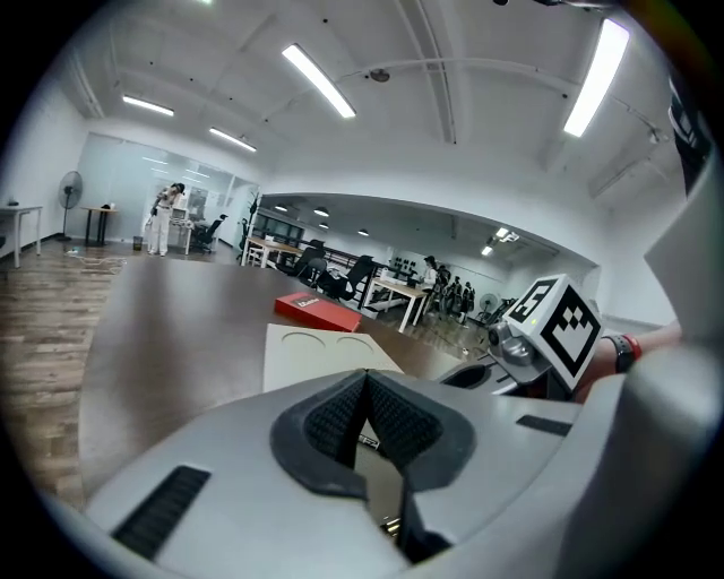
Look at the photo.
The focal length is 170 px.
1. Compared to point (503, 235), how much farther from the lens is point (474, 316) (feet)?
approx. 4.1 feet
2. How far into the scene is point (372, 313), counting from the camera (feet)?
approx. 8.8 feet
3. From the viewpoint of this shot, is point (487, 293) under 25 feet away? Reply YES or NO.
YES
